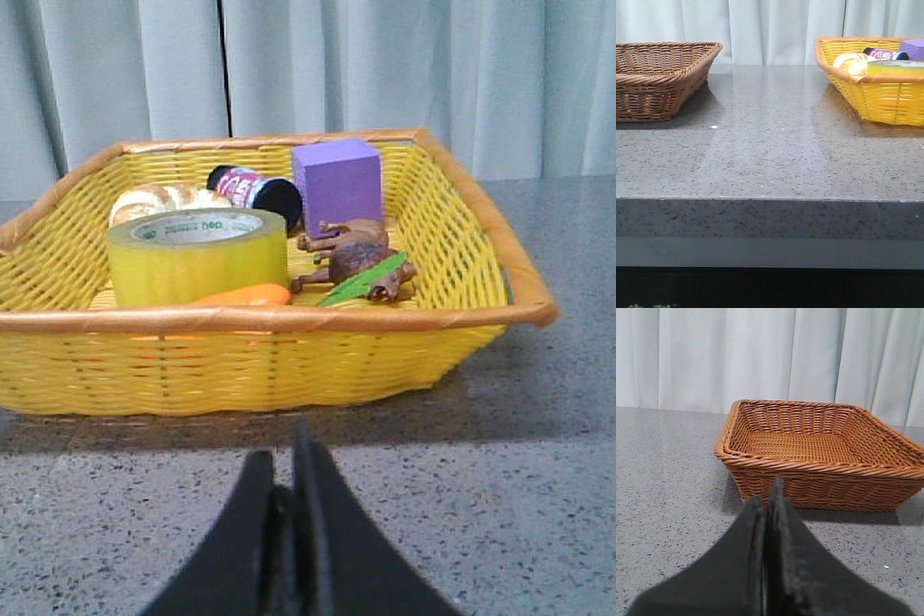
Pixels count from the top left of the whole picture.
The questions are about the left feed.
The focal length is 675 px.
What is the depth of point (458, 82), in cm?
71.5
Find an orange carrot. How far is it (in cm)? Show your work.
Position in the image: (240, 294)
Edges: (209, 296), (290, 294)
Size in pixels = sqrt((290 - 209)^2 + (296 - 294)^2) = 81 px
True size ≈ 3.9 cm
Depth = focal length * true size / size in pixels = 675 * 3.9 / 81 = 32.5 cm
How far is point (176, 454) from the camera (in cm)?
29.5
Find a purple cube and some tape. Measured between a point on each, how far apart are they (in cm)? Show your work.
Purple cube: at (337, 183), depth ≈ 51.5 cm
Tape: at (198, 256), depth ≈ 36.8 cm
Offset across the image ≈ 11.2 cm
Depth offset = 51.5 - 36.8 = 14.7 cm
Distance = sqrt(offset across the image^2 + depth offset^2) = sqrt(11.2^2 + 14.7^2) = 18.5 cm
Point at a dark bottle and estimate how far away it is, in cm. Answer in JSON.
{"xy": [250, 188], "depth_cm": 52.8}
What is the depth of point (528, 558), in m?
0.23
